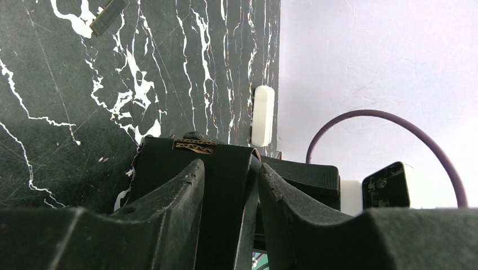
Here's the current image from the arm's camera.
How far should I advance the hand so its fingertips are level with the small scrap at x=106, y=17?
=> 2.1 in along the approach axis.
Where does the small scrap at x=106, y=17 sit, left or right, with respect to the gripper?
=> I'm going with left.
